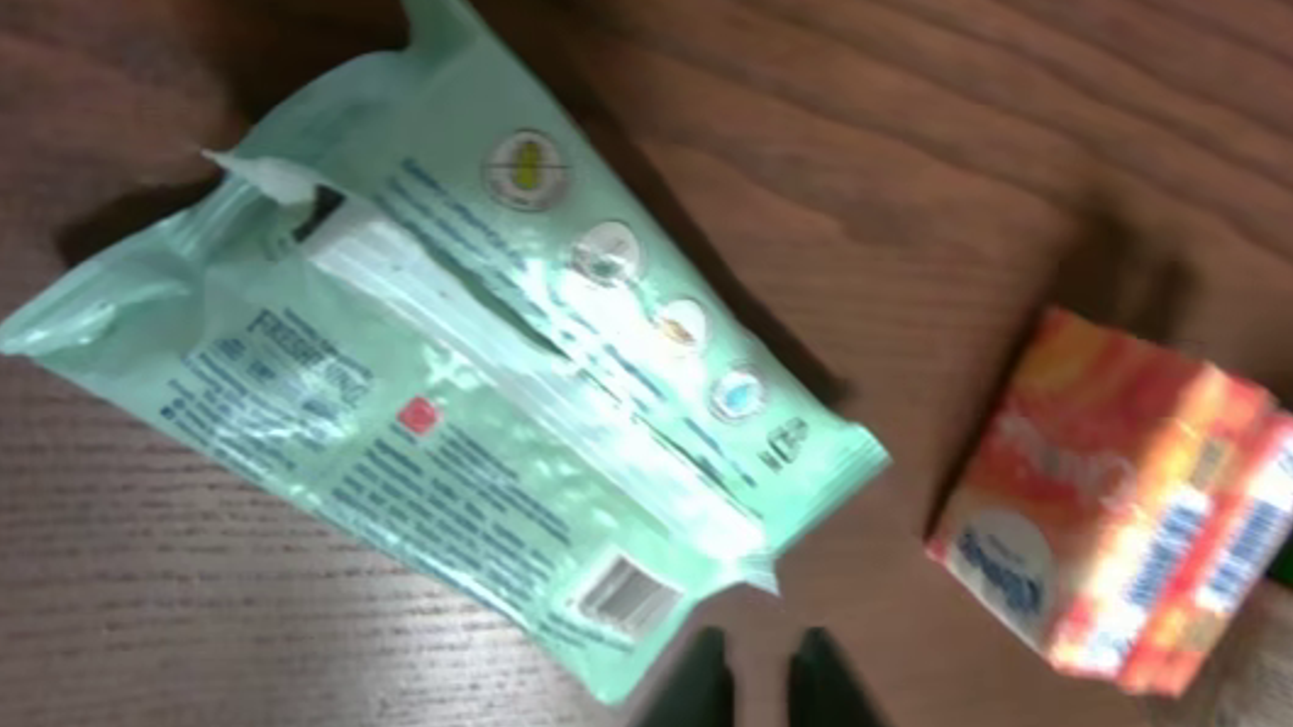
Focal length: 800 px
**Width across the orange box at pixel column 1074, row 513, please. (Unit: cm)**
5.2

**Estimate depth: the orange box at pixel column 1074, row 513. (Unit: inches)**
7.0

